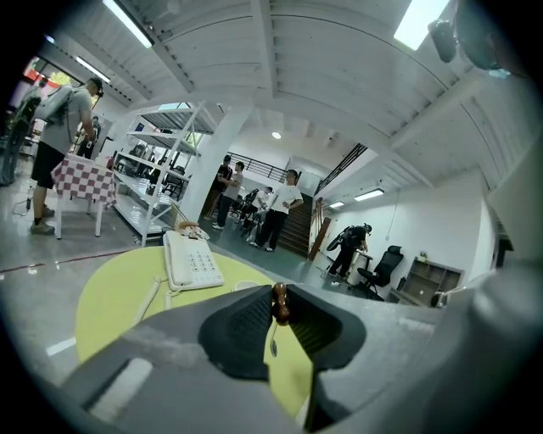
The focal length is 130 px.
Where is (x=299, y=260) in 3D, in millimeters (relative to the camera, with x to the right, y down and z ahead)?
(573, 926, 2728)

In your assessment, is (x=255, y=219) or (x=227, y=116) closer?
(x=227, y=116)

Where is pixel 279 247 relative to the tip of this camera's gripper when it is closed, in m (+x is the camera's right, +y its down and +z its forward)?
(0.135, 0.673, 3.127)

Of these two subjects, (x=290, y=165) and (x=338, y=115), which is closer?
(x=338, y=115)

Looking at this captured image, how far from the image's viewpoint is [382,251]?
7.033 feet

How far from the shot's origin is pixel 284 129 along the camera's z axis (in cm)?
559.9

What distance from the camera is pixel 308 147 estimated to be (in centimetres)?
592.4

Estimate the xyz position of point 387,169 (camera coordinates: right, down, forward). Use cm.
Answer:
(225.1, -99.4, 196.3)

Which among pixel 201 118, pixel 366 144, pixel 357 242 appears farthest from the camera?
pixel 357 242

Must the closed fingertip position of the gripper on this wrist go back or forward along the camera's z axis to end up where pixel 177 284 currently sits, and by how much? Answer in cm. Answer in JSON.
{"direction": "forward", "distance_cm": 11.9}

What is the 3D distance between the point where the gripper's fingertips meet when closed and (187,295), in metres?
0.280

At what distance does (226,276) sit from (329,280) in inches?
89.21

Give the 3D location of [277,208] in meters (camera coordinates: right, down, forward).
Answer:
(0.063, -0.208, 2.653)

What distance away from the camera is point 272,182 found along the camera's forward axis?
6.158 meters

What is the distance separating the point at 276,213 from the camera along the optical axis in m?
2.667

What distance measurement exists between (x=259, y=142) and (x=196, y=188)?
19.375 ft

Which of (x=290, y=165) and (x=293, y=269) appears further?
(x=290, y=165)

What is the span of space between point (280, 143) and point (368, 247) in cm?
613.5

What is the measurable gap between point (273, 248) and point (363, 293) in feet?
6.547

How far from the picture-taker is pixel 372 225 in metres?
2.743

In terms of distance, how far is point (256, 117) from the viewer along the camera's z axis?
17.131 feet

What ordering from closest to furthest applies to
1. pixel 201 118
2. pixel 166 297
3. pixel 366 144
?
pixel 166 297
pixel 201 118
pixel 366 144

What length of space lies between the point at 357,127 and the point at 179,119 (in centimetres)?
261.8

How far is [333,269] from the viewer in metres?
2.543

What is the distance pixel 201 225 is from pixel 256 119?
5951 millimetres

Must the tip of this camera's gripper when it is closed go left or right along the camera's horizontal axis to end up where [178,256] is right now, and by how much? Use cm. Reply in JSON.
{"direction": "left", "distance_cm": 24.8}

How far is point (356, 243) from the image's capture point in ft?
8.211
